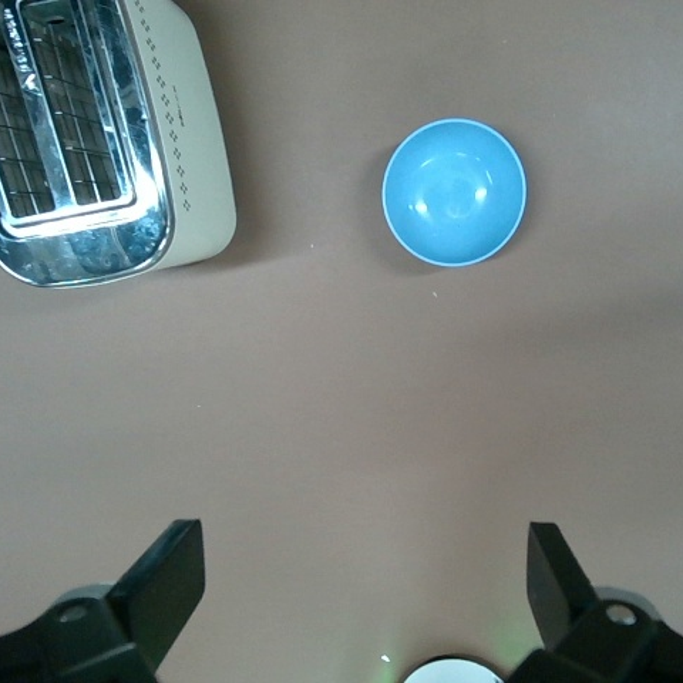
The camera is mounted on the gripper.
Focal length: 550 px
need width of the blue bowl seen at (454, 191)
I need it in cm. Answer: Approx. 13.8 cm
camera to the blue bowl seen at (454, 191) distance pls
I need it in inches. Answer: Approx. 21.8 in
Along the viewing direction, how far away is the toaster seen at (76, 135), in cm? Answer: Approx. 41.6 cm
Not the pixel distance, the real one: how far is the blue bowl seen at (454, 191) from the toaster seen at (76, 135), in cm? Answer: Approx. 33.1 cm
